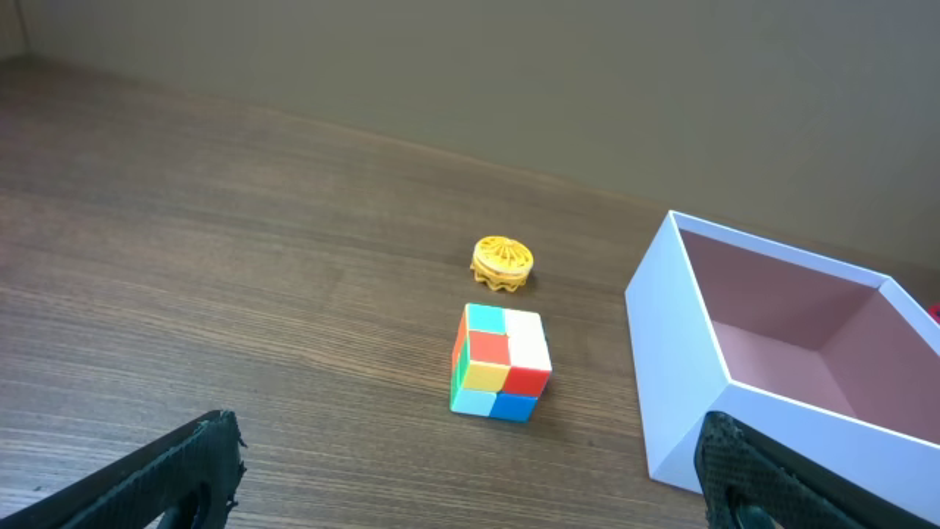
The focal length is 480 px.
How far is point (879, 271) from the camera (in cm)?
61.7
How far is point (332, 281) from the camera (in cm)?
36.8
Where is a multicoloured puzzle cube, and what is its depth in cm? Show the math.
Location: (501, 365)
Endpoints: (494, 418), (509, 310)
Size in pixels = sqrt((509 - 494)^2 + (418 - 310)^2) = 109 px
Real size ≈ 6.7 cm
Depth = focal length * real size / size in pixels = 480 * 6.7 / 109 = 29.5 cm
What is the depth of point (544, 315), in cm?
39.3
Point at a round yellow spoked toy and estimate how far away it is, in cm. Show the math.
Location: (501, 265)
Endpoints: (473, 258), (530, 270)
Size in pixels = sqrt((530 - 473)^2 + (270 - 258)^2) = 58 px
Real size ≈ 4.8 cm
Depth = focal length * real size / size in pixels = 480 * 4.8 / 58 = 39.7 cm
